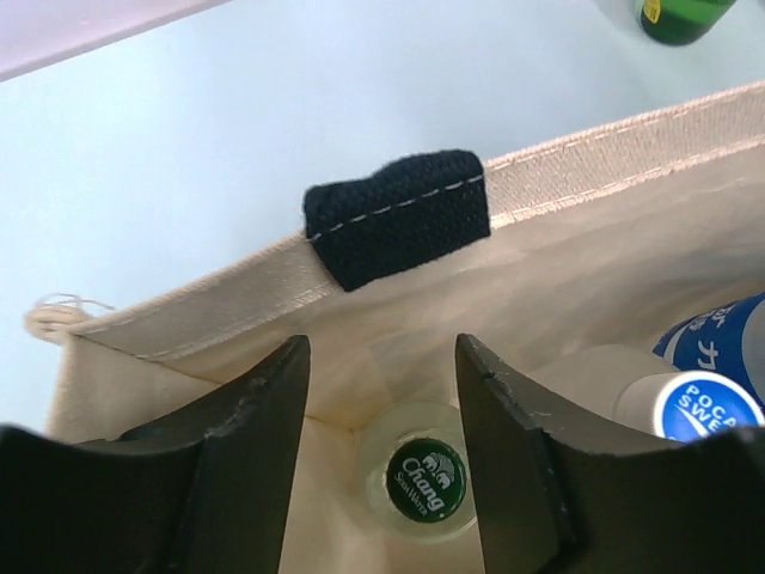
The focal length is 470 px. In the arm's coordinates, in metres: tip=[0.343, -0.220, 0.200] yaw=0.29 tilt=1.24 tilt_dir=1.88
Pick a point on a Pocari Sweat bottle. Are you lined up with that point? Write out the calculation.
Pocari Sweat bottle: pixel (721, 341)
Going straight down, the gripper lands at: (398, 408)
Error right in the picture ~ 0.129 m
Error up in the picture ~ 0.008 m
Picture right, in the arm's axes = (cos(yaw), sin(yaw)) = (cos(0.29), sin(0.29)) = (0.958, 0.286)
Picture up, in the arm's axes = (-sin(yaw), cos(yaw)) = (-0.286, 0.958)
Move = error right * picture right + error up * picture up = 0.129 * (0.958, 0.286) + 0.008 * (-0.286, 0.958) = (0.121, 0.045) m
Goal = tip + move = (0.343, -0.220) + (0.121, 0.045) = (0.464, -0.175) m
Distance to move = sqrt(0.121**2 + 0.045**2) = 0.129 m
Lined up (within 0.02 m)? 0.129 >= 0.02, so no
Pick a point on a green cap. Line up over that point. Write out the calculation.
Green cap: pixel (426, 477)
Going straight down, the gripper lands at: (398, 408)
Error right in the picture ~ 0.013 m
Error up in the picture ~ -0.039 m
Picture right, in the arm's axes = (cos(yaw), sin(yaw)) = (cos(0.29), sin(0.29)) = (0.958, 0.286)
Picture up, in the arm's axes = (-sin(yaw), cos(yaw)) = (-0.286, 0.958)
Move = error right * picture right + error up * picture up = 0.013 * (0.958, 0.286) + (-0.039) * (-0.286, 0.958) = (0.024, -0.034) m
Goal = tip + move = (0.343, -0.220) + (0.024, -0.034) = (0.367, -0.254) m
Distance to move = sqrt(0.024**2 + (-0.034)**2) = 0.042 m
Lined up already (within 0.02 m)? 0.042 >= 0.02, so no
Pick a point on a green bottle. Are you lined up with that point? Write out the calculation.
Green bottle: pixel (675, 23)
Going straight down, the gripper lands at: (398, 408)
Error right in the picture ~ 0.240 m
Error up in the picture ~ 0.311 m
Picture right, in the arm's axes = (cos(yaw), sin(yaw)) = (cos(0.29), sin(0.29)) = (0.958, 0.286)
Picture up, in the arm's axes = (-sin(yaw), cos(yaw)) = (-0.286, 0.958)
Move = error right * picture right + error up * picture up = 0.240 * (0.958, 0.286) + 0.311 * (-0.286, 0.958) = (0.141, 0.367) m
Goal = tip + move = (0.343, -0.220) + (0.141, 0.367) = (0.484, 0.147) m
Distance to move = sqrt(0.141**2 + 0.367**2) = 0.393 m
Lined up (within 0.02 m)? 0.393 >= 0.02, so no
